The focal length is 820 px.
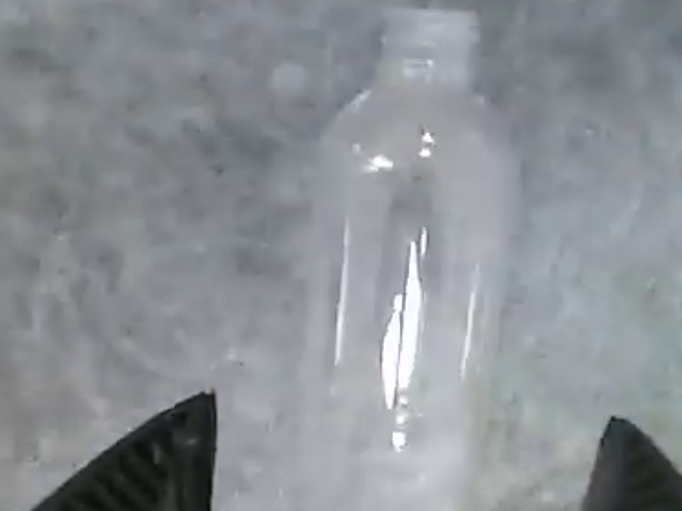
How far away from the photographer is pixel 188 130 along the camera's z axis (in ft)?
0.601

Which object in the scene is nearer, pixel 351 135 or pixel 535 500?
pixel 351 135

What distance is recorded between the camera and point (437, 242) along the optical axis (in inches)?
7.98

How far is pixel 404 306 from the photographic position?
8.11 inches

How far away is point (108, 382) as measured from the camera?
0.195 meters

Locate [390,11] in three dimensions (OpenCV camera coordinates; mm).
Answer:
(11, -54, 185)

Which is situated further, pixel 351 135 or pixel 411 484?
pixel 411 484

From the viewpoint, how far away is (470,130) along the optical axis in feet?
0.644

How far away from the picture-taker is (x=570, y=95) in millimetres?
199

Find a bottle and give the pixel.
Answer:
(411, 273)

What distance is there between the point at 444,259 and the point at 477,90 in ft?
0.135

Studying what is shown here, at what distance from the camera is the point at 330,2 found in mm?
182

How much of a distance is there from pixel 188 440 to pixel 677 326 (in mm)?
157

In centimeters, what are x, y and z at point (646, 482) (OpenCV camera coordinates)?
(4.0, 3.0, 10.9)

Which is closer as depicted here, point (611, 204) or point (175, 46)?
point (175, 46)

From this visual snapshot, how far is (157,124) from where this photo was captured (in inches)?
7.14

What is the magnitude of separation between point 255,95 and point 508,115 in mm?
60

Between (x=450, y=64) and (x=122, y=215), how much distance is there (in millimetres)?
82
